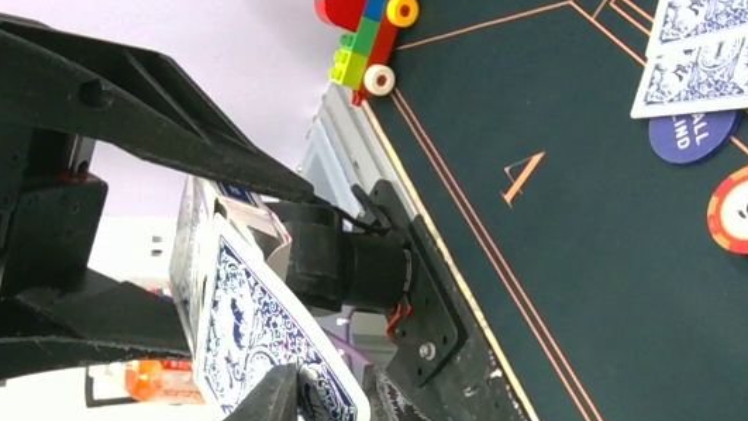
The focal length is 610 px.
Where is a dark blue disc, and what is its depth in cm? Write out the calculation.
Pixel: (686, 137)
Endpoints: (651, 142), (730, 135)
Span in pixels = sqrt((730 - 651)**2 + (142 - 135)**2) = 79 px
Actual span ~ 3.9 cm
Depth = focal length * actual span / span in pixels = 610 * 3.9 / 79 = 30.1 cm
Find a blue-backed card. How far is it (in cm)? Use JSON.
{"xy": [259, 331], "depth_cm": 16.2}
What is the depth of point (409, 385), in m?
0.52
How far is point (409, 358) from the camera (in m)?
0.52
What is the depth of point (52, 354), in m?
0.21
